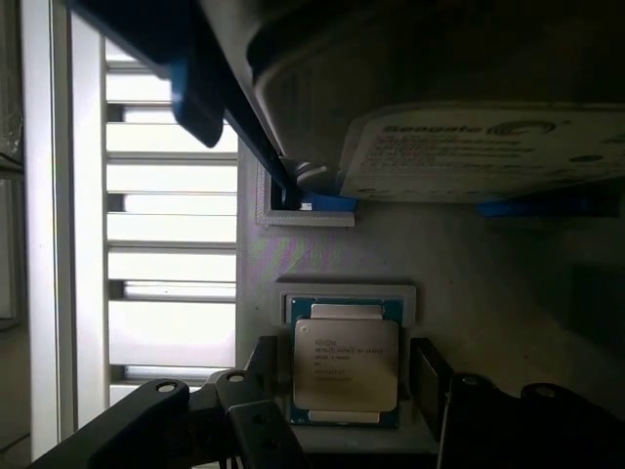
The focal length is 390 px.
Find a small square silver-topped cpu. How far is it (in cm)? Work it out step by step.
Location: (346, 359)
Edge pixels: (293, 364), (397, 366)
Size in the image = sqrt((397 - 293)^2 + (366 - 364)^2) = 104 px
Real size: about 4.2 cm
Distance from the camera = focal length * real size / size in the image = 390 * 4.2 / 104 = 15.8 cm
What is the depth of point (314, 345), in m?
0.153
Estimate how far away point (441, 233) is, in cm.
16.3
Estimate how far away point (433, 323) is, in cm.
16.5
